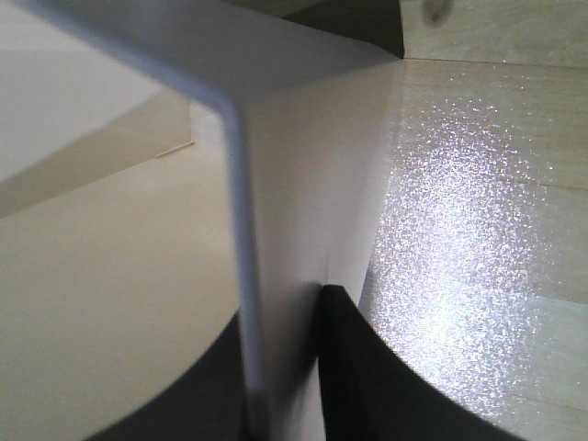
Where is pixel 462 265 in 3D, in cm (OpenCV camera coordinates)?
(21.0, 7.6, 57.6)

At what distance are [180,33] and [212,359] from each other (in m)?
0.056

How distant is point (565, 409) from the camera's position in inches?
22.61

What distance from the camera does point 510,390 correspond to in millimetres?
591

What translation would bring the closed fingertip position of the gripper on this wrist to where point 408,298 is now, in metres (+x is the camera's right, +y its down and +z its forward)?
(0.153, 0.095, 0.497)

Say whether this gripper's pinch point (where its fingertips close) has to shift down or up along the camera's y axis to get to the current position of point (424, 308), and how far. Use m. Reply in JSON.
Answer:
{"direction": "down", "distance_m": 0.108}

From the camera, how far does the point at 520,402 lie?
58.9 centimetres

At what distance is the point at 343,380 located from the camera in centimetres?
8.0

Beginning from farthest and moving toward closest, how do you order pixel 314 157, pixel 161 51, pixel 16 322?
1. pixel 16 322
2. pixel 314 157
3. pixel 161 51

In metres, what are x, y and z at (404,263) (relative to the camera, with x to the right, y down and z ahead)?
(0.144, 0.076, 0.600)

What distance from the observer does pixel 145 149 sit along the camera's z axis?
0.403m

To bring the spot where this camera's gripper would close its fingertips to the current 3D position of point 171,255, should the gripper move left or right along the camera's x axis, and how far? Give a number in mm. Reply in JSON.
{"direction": "left", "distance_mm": 90}

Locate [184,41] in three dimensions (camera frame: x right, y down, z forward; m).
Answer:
(-0.016, -0.024, 0.067)

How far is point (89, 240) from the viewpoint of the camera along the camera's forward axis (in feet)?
1.130

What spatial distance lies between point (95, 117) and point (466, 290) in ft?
1.541

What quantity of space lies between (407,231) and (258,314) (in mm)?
476

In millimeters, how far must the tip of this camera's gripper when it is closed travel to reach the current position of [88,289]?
230

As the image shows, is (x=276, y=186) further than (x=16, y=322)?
No

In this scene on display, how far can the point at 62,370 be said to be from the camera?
21.9cm

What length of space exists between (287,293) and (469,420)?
0.034m

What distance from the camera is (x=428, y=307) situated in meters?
0.610

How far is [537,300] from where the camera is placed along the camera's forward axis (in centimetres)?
56.8

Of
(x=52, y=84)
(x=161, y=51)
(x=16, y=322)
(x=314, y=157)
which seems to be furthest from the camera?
(x=52, y=84)

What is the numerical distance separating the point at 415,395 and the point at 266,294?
2.9cm

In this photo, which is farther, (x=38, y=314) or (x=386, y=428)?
(x=38, y=314)

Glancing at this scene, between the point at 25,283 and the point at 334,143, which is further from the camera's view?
the point at 25,283

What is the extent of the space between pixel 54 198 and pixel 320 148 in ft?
1.311
